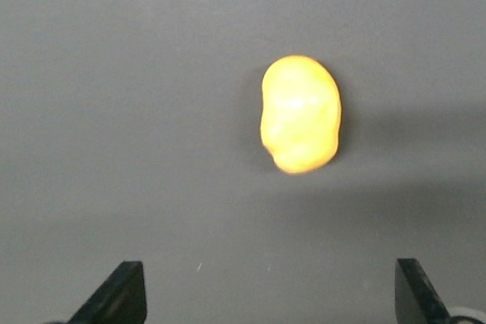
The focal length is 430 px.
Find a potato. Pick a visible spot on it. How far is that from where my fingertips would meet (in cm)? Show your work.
Where the fingertips would meet: pixel (271, 288), depth ~ 16.4 cm
Potato: pixel (301, 113), depth ~ 33.1 cm
Forward = object depth - fingertip depth = 33.1 - 16.4 = 16.7 cm
Right of the fingertips ~ 1.2 cm
Down from the fingertips ~ -7.1 cm
Distance = sqrt(forward**2 + right**2 + down**2) = sqrt(16.7**2 + 1.2**2 + (-7.1)**2) = 18.2 cm
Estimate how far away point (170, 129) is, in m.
0.38
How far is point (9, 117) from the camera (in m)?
0.39
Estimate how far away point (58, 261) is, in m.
0.42
